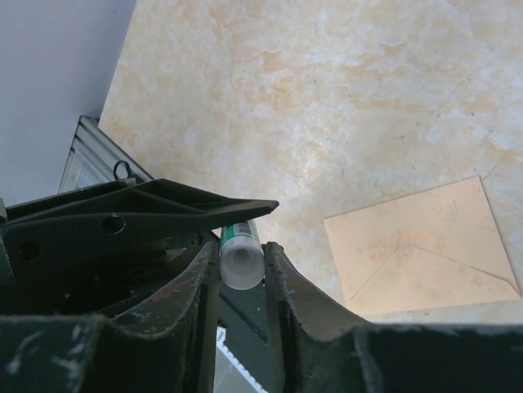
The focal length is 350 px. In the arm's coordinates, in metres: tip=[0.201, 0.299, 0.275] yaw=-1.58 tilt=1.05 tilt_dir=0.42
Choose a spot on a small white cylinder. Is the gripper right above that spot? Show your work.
Small white cylinder: at (242, 264)
Going straight down, the gripper lands at: (397, 228)
Offset right in the picture ≈ 0.002 m
Offset up in the picture ≈ -0.006 m
Picture right, in the arm's axes = (cos(yaw), sin(yaw)) = (cos(-1.58), sin(-1.58)) = (-0.009, -1.000)
Picture up, in the arm's axes = (-sin(yaw), cos(yaw)) = (1.000, -0.009)
Move = offset right × picture right + offset up × picture up = 0.002 × (-0.009, -1.000) + (-0.006) × (1.000, -0.009) = (-0.006, -0.002) m
Goal = tip + move = (0.201, 0.299) + (-0.006, -0.002) = (0.195, 0.297) m
Distance to move = √((-0.006)² + (-0.002)²) = 0.006 m
Lined up (within 0.02 m)? 0.006 < 0.02, so yes
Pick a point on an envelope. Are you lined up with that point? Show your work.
Envelope: at (420, 257)
Going straight down, the gripper lands at: (397, 228)
Offset right in the picture ≈ 0.021 m
Offset up in the picture ≈ -0.029 m
Picture right, in the arm's axes = (cos(yaw), sin(yaw)) = (cos(-1.58), sin(-1.58)) = (-0.009, -1.000)
Picture up, in the arm's axes = (-sin(yaw), cos(yaw)) = (1.000, -0.009)
Move = offset right × picture right + offset up × picture up = 0.021 × (-0.009, -1.000) + (-0.029) × (1.000, -0.009) = (-0.029, -0.021) m
Goal = tip + move = (0.201, 0.299) + (-0.029, -0.021) = (0.172, 0.278) m
Distance to move = √((-0.029)² + (-0.021)²) = 0.036 m
Lined up (within 0.02 m)? 0.036 ≥ 0.02, so no
